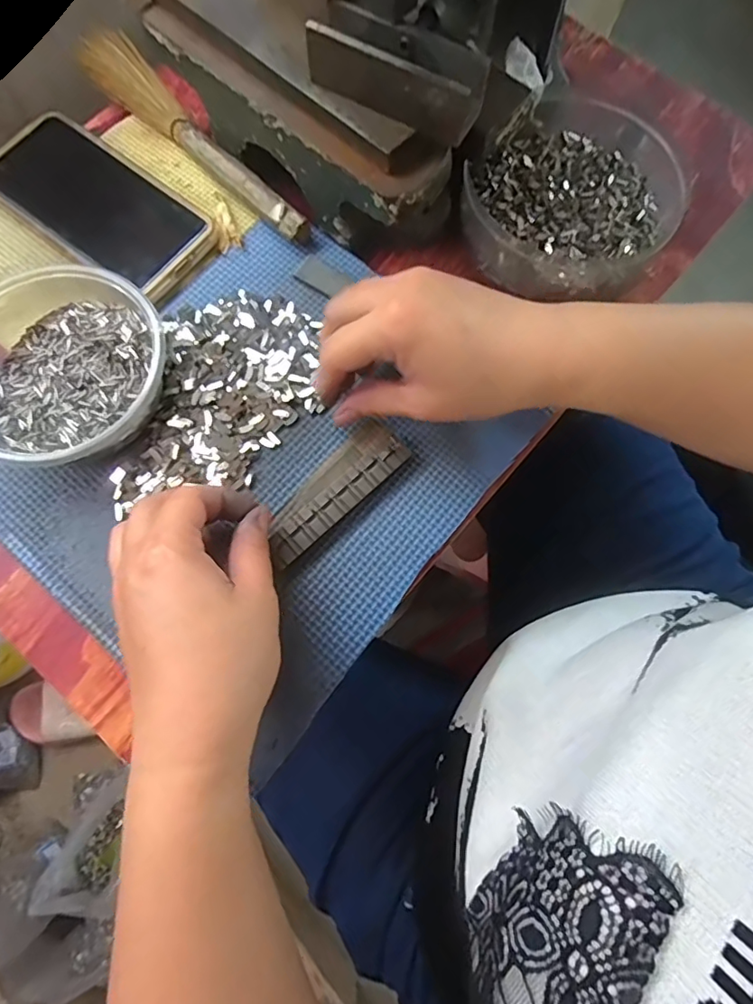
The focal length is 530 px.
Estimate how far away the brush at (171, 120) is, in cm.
36.2
